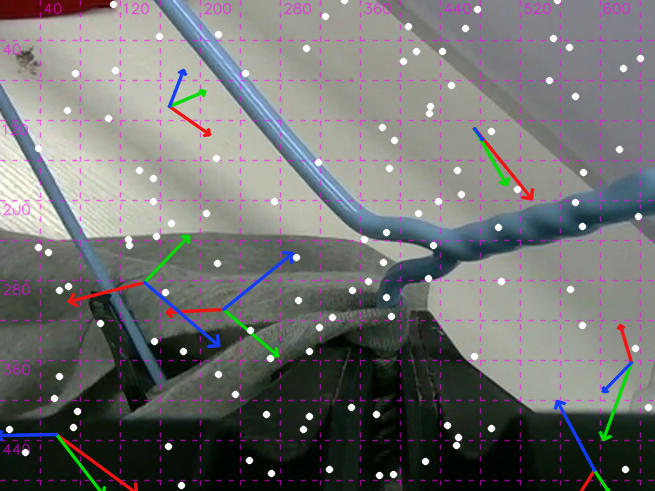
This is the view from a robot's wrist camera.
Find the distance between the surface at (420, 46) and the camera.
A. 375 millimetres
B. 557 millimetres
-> B
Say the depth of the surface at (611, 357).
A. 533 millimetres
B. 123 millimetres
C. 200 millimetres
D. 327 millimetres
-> A
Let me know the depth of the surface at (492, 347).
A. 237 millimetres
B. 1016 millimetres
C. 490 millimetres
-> C
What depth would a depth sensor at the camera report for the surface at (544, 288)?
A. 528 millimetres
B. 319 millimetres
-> A
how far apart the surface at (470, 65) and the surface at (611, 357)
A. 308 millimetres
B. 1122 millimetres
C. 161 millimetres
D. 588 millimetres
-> A
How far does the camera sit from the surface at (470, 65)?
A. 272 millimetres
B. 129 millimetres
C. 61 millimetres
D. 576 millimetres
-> D
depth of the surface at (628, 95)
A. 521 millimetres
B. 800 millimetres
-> A
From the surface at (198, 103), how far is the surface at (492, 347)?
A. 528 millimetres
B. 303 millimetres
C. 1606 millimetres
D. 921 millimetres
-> B
